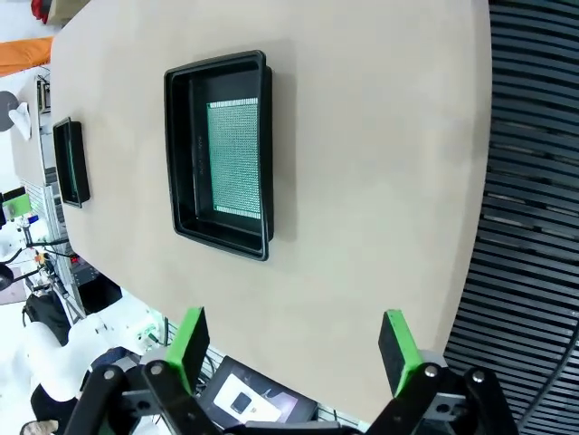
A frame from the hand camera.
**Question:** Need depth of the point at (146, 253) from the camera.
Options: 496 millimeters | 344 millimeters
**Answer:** 496 millimeters

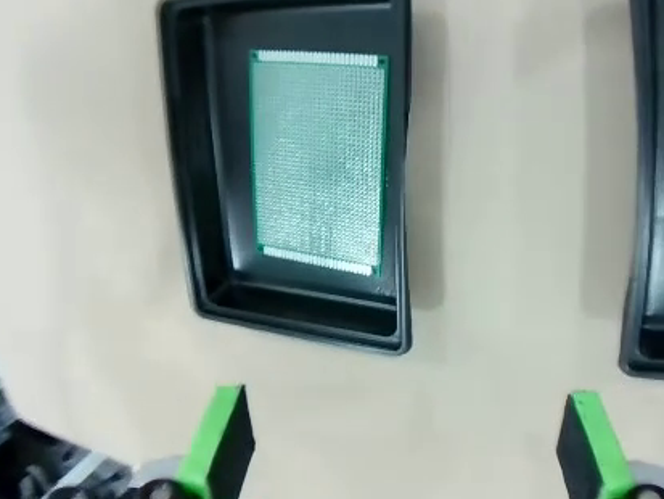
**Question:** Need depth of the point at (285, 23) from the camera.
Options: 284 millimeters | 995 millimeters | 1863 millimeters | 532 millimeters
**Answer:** 284 millimeters

